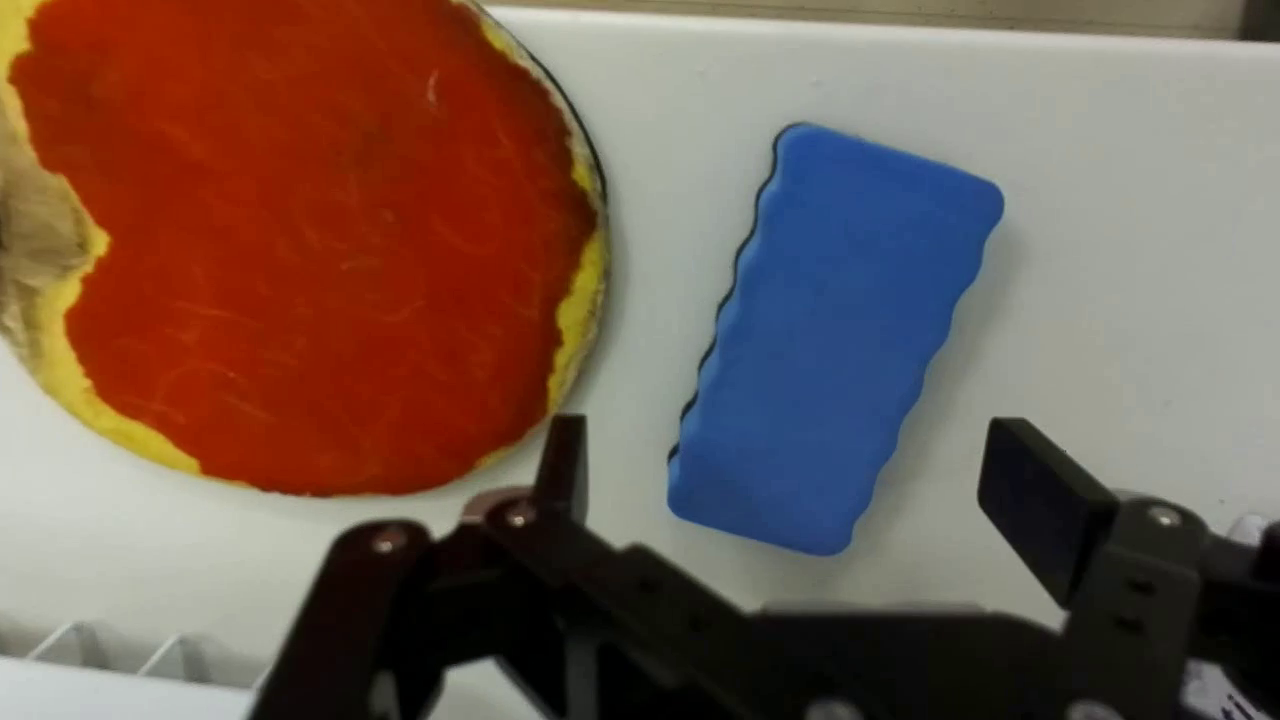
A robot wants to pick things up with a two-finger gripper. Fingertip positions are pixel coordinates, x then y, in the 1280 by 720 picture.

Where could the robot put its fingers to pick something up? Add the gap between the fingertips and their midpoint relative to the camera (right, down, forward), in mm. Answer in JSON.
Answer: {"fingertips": [[670, 317], [944, 390]], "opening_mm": 78, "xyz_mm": [44, -3, 198]}

